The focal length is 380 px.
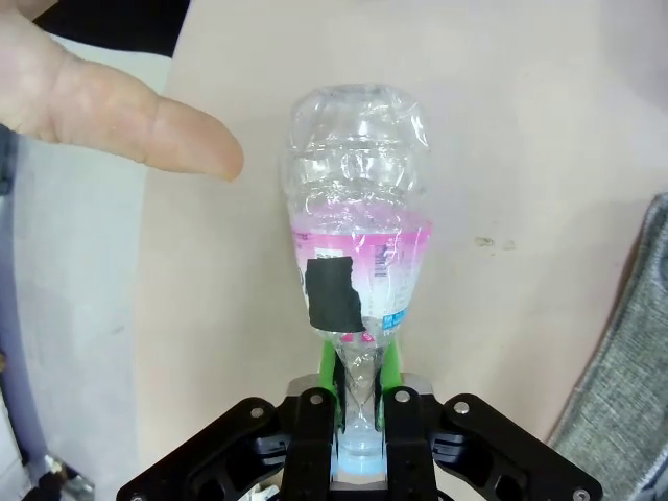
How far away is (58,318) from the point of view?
1.159 m

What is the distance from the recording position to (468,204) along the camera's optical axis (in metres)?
0.170

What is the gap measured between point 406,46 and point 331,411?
15.2 cm

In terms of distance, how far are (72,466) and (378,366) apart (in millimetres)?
2142

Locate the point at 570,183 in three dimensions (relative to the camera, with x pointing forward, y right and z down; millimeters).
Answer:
(166, 119, -37)

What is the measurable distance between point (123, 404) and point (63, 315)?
1.358 feet

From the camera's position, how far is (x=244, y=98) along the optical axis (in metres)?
0.160

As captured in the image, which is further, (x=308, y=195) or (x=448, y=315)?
(x=448, y=315)

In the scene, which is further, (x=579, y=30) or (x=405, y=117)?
(x=579, y=30)

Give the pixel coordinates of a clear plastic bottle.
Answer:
(354, 198)

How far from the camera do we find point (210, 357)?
193mm

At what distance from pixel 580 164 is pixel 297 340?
0.173m

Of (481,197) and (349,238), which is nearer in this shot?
(349,238)

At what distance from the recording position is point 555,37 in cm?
14.7

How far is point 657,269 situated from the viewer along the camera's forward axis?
15.4cm

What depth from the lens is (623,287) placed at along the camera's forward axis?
0.180m

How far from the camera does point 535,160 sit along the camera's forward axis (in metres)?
0.164

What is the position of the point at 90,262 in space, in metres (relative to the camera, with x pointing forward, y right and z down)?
(1.097, -0.842, 0.023)
